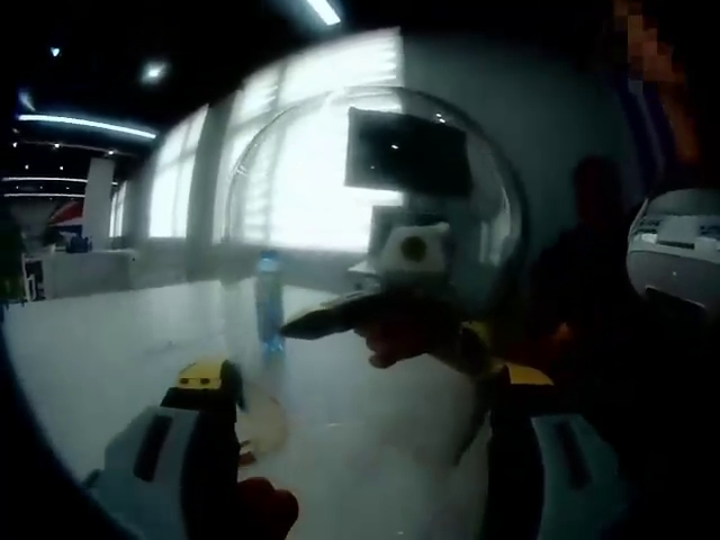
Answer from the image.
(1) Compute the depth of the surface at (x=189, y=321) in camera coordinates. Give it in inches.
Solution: 20.9 in
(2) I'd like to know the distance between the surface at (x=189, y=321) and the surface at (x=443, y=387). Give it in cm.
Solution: 66.3 cm
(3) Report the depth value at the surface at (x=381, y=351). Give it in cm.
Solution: 23.2 cm
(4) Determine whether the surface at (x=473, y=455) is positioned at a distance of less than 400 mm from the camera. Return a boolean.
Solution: true
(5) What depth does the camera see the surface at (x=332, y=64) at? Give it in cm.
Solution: 142.6 cm
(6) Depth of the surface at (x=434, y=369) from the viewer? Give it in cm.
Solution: 40.8 cm
